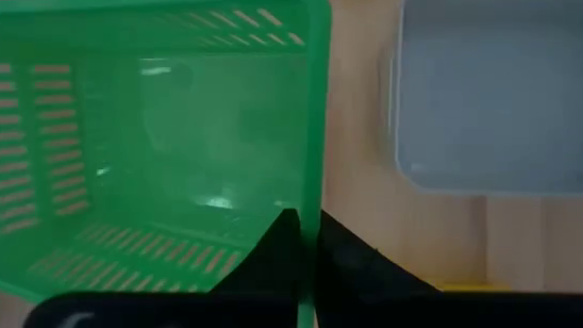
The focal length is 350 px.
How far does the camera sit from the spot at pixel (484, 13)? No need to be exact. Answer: Around 30 centimetres
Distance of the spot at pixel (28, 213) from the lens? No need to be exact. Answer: Around 19 centimetres
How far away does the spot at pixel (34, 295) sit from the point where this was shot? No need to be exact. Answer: Around 16 centimetres
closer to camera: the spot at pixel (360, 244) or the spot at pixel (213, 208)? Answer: The spot at pixel (360, 244)
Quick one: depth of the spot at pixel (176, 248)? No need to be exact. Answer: Around 20 centimetres
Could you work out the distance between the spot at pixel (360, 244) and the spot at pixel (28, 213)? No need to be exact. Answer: Around 20 centimetres
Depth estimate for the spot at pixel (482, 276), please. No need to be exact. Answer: Around 30 centimetres
